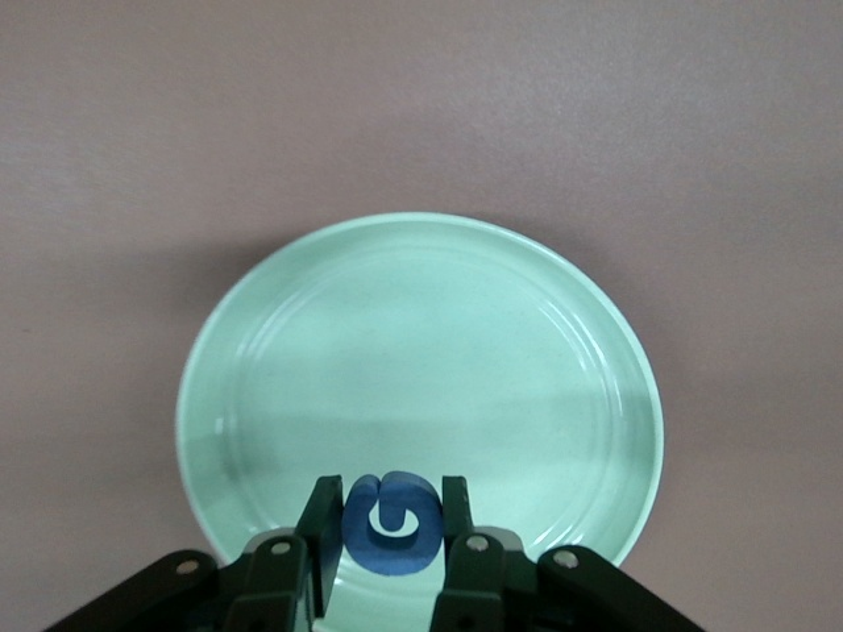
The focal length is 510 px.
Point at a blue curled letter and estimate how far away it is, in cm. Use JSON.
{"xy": [402, 493], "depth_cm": 14.2}
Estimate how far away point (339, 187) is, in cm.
20.9
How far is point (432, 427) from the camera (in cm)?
22.8
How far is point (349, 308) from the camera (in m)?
0.216
